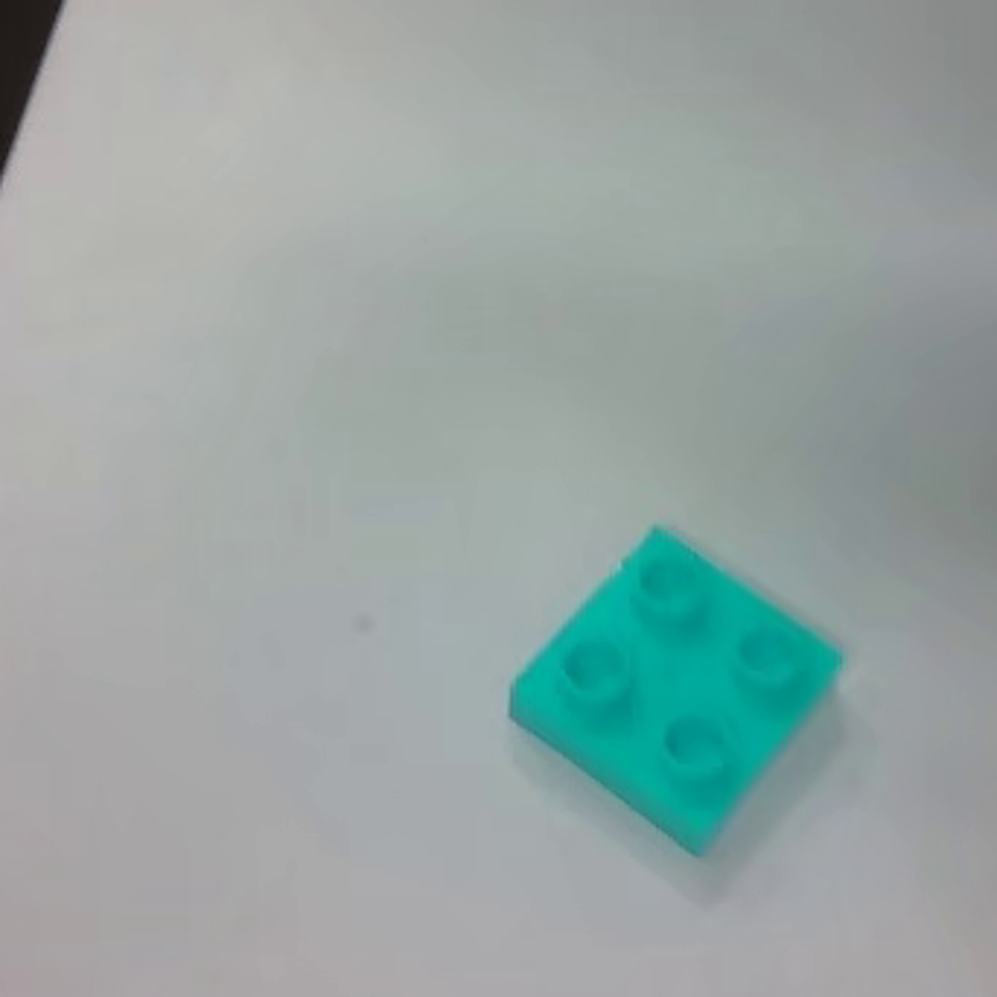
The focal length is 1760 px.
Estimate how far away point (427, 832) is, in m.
0.220
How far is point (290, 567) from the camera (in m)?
0.238
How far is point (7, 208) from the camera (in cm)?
26.8
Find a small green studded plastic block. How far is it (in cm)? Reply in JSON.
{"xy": [674, 683], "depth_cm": 22.1}
